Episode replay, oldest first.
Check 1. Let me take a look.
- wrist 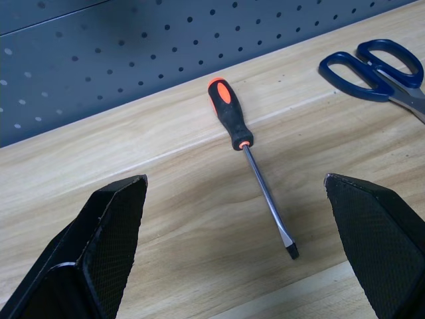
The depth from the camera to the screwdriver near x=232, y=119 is 22.9 centimeters.
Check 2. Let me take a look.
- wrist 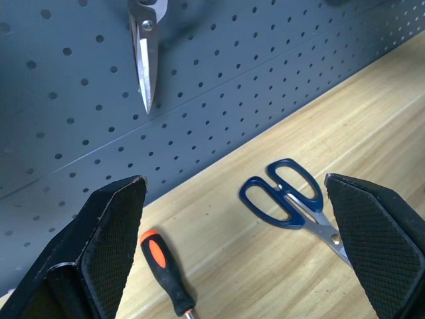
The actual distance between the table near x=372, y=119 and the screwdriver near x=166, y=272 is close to 32.8 centimeters.
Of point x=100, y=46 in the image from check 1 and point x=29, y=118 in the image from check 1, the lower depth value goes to point x=100, y=46 in the image from check 1.
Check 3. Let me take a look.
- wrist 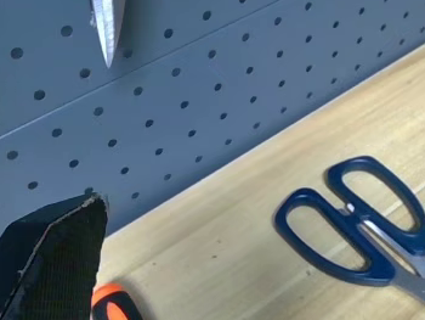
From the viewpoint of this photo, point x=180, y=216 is 31.6 centimeters away.
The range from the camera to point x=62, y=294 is 7.8 centimeters.
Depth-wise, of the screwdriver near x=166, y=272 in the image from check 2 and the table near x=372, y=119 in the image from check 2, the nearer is the screwdriver.
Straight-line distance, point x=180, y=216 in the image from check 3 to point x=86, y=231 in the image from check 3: 22.4 centimeters.
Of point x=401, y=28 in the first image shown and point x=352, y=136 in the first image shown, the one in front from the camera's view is point x=352, y=136 in the first image shown.
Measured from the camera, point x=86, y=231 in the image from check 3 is 9.3 centimeters away.
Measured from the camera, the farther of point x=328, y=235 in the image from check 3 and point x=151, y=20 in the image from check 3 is point x=328, y=235 in the image from check 3.
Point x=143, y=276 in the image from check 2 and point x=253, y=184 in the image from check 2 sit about 15.2 centimeters from each other.
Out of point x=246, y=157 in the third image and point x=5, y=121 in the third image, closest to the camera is point x=5, y=121 in the third image.
